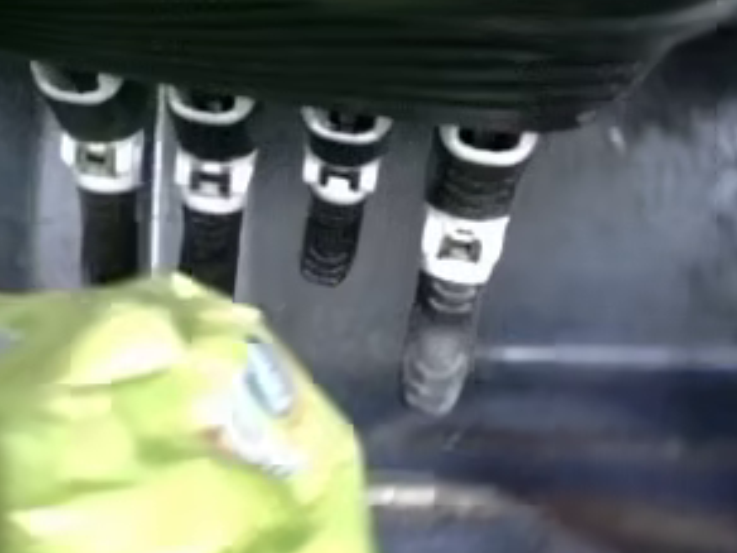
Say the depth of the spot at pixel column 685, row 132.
33.2 centimetres
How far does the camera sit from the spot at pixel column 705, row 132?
32.9 centimetres
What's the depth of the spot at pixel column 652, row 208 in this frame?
33.7 centimetres
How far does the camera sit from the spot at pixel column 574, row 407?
32.6 centimetres
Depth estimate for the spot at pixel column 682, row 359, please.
32.9 centimetres
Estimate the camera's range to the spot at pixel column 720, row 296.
32.5 centimetres
